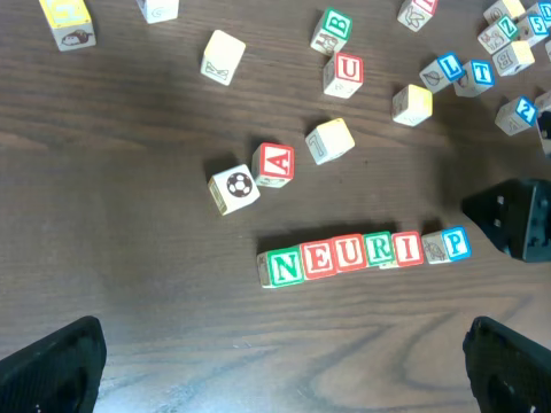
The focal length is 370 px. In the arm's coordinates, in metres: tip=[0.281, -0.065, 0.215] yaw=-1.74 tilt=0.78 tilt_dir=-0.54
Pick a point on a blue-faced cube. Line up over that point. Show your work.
Blue-faced cube: at (476, 82)
Where the gripper would land: (186, 315)
Error right in the image ≈ 0.302 m
Error up in the image ≈ 0.257 m
Image right, in the arm's axes = (cos(yaw), sin(yaw)) = (cos(-1.74), sin(-1.74)) = (-0.168, -0.986)
Image up, in the arm's axes = (-sin(yaw), cos(yaw)) = (0.986, -0.168)
Move = error right * image right + error up * image up = 0.302 * (-0.168, -0.986) + 0.257 * (0.986, -0.168) = (0.203, -0.341) m
New position = tip + move = (0.281, -0.065) + (0.203, -0.341) = (0.484, -0.406) m
Length of the move = sqrt(0.203^2 + (-0.341)^2) = 0.397 m
Already lined up (within 0.02 m)? 0.397 >= 0.02, so no
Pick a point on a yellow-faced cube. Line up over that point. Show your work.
Yellow-faced cube: at (412, 99)
Where the gripper would land: (186, 315)
Error right in the image ≈ 0.210 m
Error up in the image ≈ 0.215 m
Image right, in the arm's axes = (cos(yaw), sin(yaw)) = (cos(-1.74), sin(-1.74)) = (-0.168, -0.986)
Image up, in the arm's axes = (-sin(yaw), cos(yaw)) = (0.986, -0.168)
Move = error right * image right + error up * image up = 0.210 * (-0.168, -0.986) + 0.215 * (0.986, -0.168) = (0.177, -0.243) m
New position = tip + move = (0.281, -0.065) + (0.177, -0.243) = (0.458, -0.308) m
Length of the move = sqrt(0.177^2 + (-0.243)^2) = 0.301 m
Already lined up (within 0.02 m)? 0.301 >= 0.02, so no
